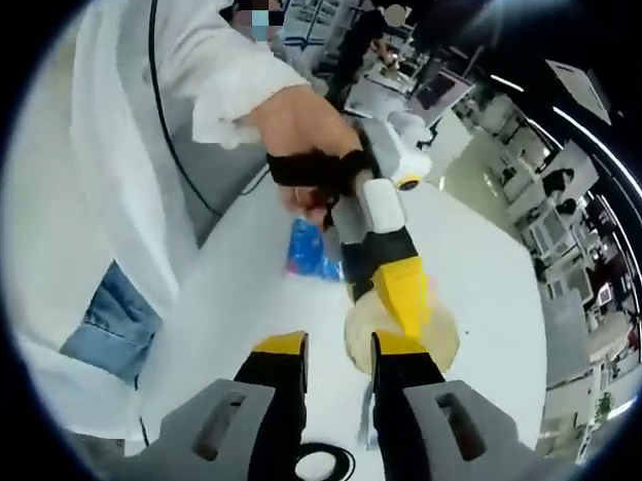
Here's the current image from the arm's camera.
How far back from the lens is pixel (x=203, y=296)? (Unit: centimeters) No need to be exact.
31cm
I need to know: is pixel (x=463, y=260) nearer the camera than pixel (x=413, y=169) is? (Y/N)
N
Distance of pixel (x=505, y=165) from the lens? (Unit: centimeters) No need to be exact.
317cm
